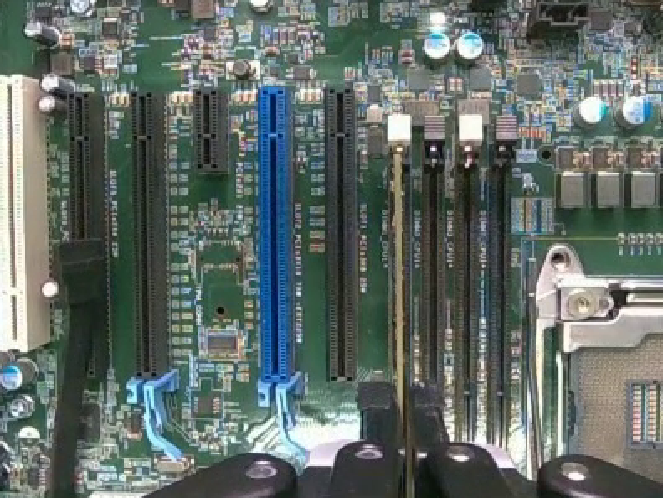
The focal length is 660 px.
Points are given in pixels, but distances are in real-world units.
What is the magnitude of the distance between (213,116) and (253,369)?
82 mm

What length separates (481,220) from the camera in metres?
0.204

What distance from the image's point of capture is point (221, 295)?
218mm

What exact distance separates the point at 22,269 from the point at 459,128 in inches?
5.57

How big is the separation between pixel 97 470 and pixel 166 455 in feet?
0.081

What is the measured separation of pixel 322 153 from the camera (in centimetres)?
20.9

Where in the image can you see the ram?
(400, 295)

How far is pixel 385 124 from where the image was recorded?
0.206m

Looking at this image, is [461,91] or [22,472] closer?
[461,91]

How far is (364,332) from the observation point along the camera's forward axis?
213 mm

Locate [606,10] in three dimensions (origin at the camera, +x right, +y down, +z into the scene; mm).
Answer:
(85, -73, 194)

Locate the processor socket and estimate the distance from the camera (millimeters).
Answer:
(653, 406), 203 millimeters

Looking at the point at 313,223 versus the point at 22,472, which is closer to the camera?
the point at 313,223

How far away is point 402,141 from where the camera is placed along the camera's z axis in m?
0.188

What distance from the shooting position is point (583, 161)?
20.0 cm

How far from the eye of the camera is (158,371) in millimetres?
216

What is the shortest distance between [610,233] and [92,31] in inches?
7.02

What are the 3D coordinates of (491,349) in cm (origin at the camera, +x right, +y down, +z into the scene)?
(5.0, 3.1, 20.8)
